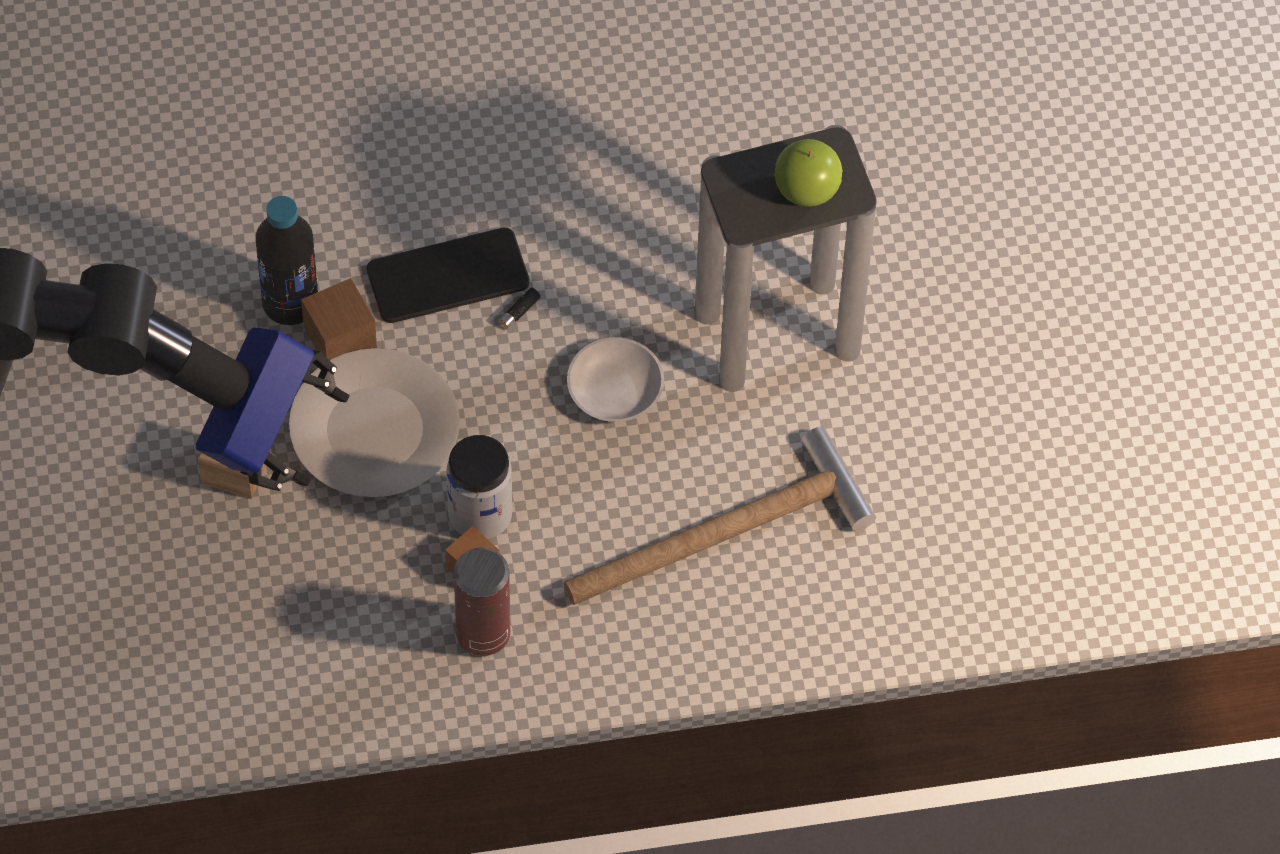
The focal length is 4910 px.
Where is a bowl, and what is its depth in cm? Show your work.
Position in the image: (615, 379)
Edge pixels: (567, 379), (663, 379)
Size in pixels = 663 − 567 = 96 px
Real size ≈ 9.6 cm
Depth = focal length × real size / size in pixels = 4910 × 9.6 / 96 = 491.0 cm
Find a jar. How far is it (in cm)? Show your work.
Position in the image: (479, 486)
Edge pixels: (447, 487), (511, 487)
Size in pixels = 511 − 447 = 64 px
Real size ≈ 6.2 cm
Depth = focal length × real size / size in pixels = 4910 × 6.2 / 64 = 475.7 cm
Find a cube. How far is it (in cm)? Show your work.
Position in the image: (339, 320)
Edge pixels: (324, 289), (351, 351)
Size in pixels = √((351 − 324)² + (351 − 289)²) = 68 px
Real size ≈ 6.8 cm
Depth = focal length × real size / size in pixels = 4910 × 6.8 / 68 = 491.0 cm
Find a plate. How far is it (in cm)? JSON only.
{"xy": [376, 424], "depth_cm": 489.1}
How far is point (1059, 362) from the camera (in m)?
4.942
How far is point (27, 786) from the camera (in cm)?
469.6
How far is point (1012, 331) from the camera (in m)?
4.959
